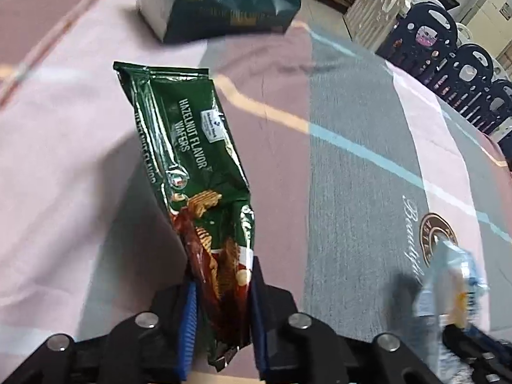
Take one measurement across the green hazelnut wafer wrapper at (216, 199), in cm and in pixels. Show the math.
True span ≈ 3.5 cm
Opposite edges: (167, 216), (249, 189)
Span in pixels = √((249 - 167)² + (216 - 189)²) = 86 px
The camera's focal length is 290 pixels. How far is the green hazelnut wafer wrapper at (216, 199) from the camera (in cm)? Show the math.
Distance from the camera = focal length × true span / span in pixels = 290 × 3.5 / 86 = 11.8 cm
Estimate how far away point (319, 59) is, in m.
0.31
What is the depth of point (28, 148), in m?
0.16
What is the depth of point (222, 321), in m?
0.10
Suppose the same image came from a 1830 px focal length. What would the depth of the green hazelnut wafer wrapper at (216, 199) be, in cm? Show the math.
Distance from the camera = focal length × true span / span in pixels = 1830 × 3.5 / 86 = 74.5 cm
